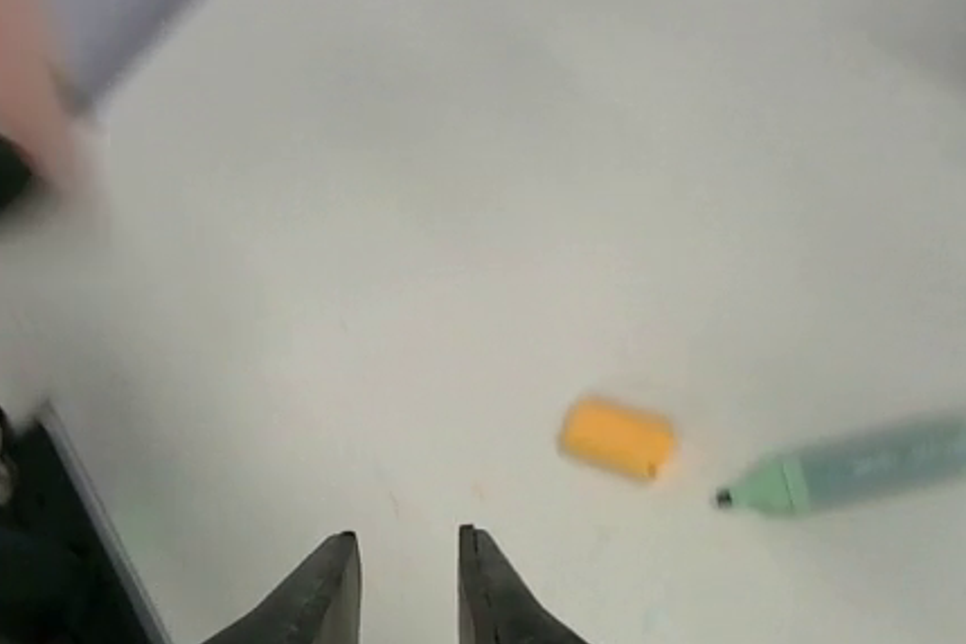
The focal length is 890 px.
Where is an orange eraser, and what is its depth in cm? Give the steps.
Position in the image: (615, 437)
Edge pixels: (563, 419), (674, 456)
Span in the image = √((674 − 563)² + (456 − 419)²) = 117 px
Physical span ≈ 4.7 cm
Depth = focal length × physical span / span in the image = 890 × 4.7 / 117 = 35.8 cm
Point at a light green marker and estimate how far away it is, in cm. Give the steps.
Position in the image: (874, 460)
Edge pixels: (866, 430), (883, 495)
Span in the image = √((883 − 866)² + (495 − 430)²) = 67 px
Physical span ≈ 2.5 cm
Depth = focal length × physical span / span in the image = 890 × 2.5 / 67 = 33.2 cm
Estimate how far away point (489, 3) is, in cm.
45.4
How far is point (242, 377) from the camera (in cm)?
45.5
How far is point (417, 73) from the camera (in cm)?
46.2
